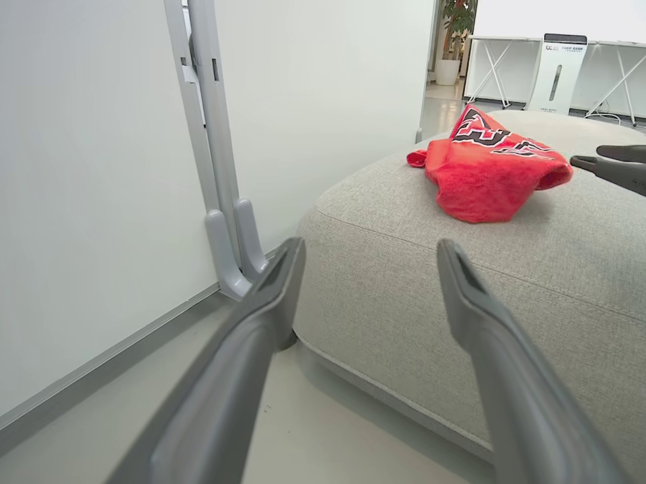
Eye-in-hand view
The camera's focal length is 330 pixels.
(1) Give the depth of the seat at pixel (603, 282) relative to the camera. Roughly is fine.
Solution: about 268 millimeters
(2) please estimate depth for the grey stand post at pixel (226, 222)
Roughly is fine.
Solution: about 663 millimeters
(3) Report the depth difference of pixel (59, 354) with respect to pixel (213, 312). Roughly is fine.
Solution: about -228 millimeters
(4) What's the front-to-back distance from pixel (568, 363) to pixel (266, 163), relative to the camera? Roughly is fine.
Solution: about 433 millimeters
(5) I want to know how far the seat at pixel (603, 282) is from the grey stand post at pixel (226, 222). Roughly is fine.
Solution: about 594 millimeters
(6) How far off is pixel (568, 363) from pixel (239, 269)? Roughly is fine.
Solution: about 592 millimeters
